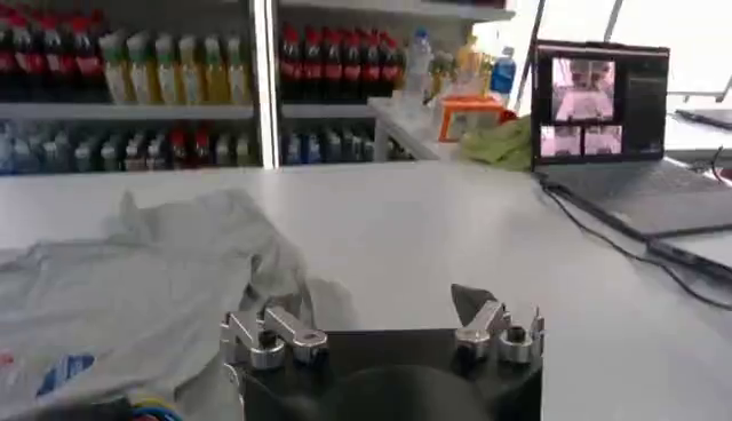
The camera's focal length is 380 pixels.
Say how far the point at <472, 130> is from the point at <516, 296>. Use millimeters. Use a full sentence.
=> The Euclidean distance from the point at <472, 130> to the point at <516, 296> measures 561 millimetres.
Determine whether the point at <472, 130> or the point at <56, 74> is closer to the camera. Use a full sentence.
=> Of the point at <472, 130> and the point at <56, 74>, the camera is closer to the point at <472, 130>.
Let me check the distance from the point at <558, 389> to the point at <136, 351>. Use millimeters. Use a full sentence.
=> The segment joining the point at <558, 389> and the point at <136, 351> has a length of 341 millimetres.
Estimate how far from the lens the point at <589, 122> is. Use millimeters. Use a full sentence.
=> The point at <589, 122> lies at roughly 761 millimetres from the camera.
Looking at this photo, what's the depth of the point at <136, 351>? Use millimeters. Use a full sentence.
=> The point at <136, 351> lies at roughly 301 millimetres from the camera.
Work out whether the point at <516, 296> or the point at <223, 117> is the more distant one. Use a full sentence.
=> Comparing how far the point at <516, 296> and the point at <223, 117> are from the camera, the farther is the point at <223, 117>.
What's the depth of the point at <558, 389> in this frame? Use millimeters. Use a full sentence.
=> The camera sees the point at <558, 389> at a depth of 303 millimetres.
